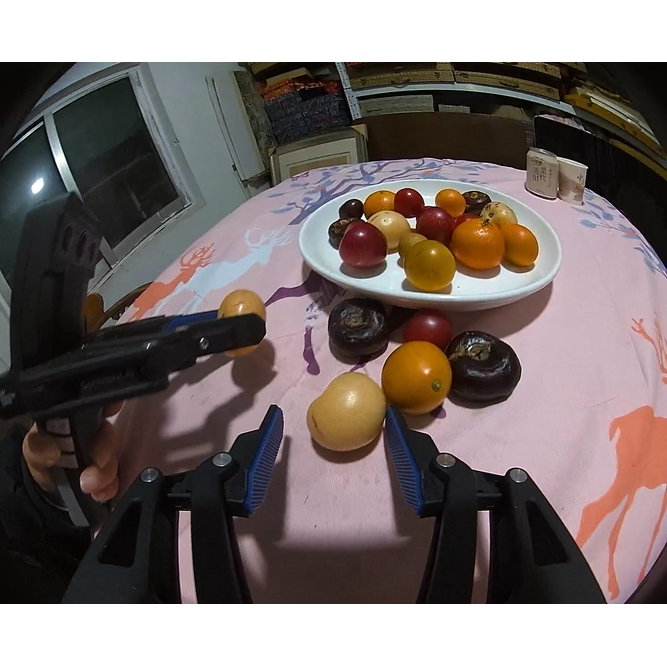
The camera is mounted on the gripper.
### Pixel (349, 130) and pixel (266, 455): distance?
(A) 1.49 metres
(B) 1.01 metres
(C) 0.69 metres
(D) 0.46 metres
(A)

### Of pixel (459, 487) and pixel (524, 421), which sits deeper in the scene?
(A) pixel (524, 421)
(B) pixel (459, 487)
(A)

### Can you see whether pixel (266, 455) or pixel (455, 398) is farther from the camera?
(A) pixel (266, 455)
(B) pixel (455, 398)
(B)

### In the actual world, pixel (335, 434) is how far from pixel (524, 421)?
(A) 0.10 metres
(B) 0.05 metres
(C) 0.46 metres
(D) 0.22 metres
(A)

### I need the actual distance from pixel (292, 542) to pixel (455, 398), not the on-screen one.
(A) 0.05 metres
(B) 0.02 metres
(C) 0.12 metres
(C)

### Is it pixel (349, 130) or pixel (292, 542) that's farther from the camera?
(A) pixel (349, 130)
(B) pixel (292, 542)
(A)

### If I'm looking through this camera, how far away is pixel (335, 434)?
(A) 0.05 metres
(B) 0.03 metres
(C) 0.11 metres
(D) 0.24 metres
(C)

